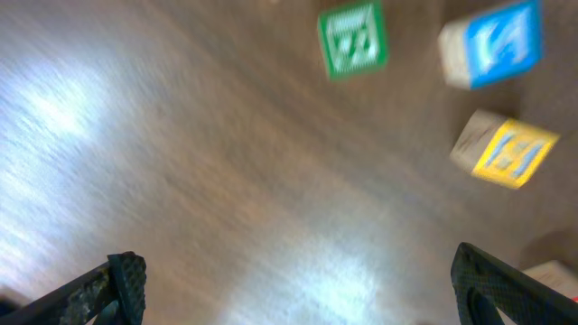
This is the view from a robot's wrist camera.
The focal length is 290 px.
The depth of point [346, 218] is 22 cm.
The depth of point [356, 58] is 15 cm.
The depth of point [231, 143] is 20 cm.
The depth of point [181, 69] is 19 cm.
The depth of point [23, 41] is 19 cm.
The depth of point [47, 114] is 21 cm.
